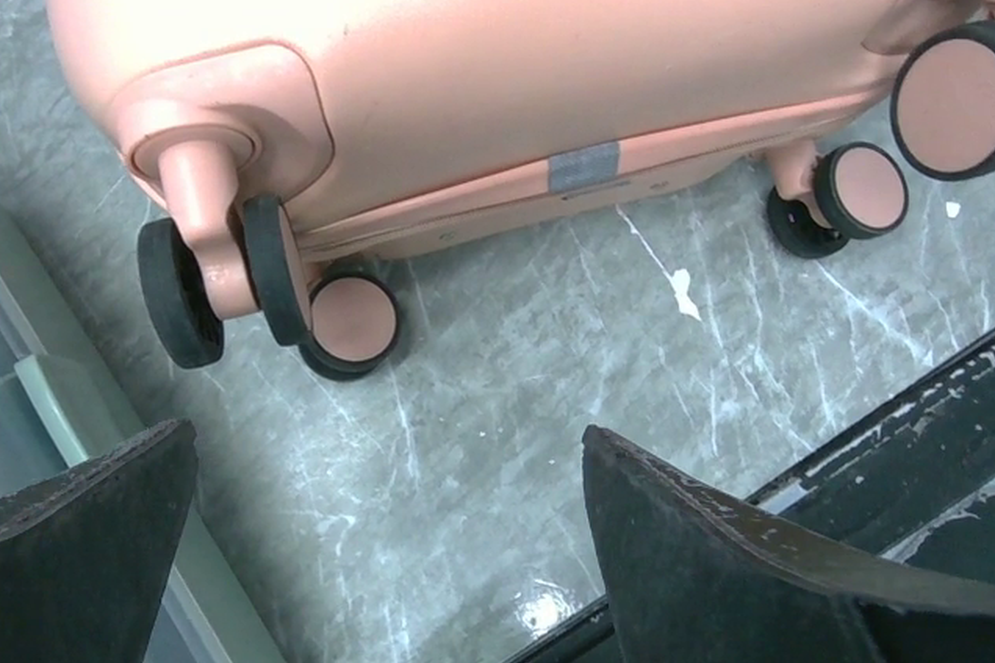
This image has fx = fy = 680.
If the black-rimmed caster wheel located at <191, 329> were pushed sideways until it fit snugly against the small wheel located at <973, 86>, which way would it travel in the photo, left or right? right
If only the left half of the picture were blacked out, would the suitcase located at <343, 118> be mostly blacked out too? yes
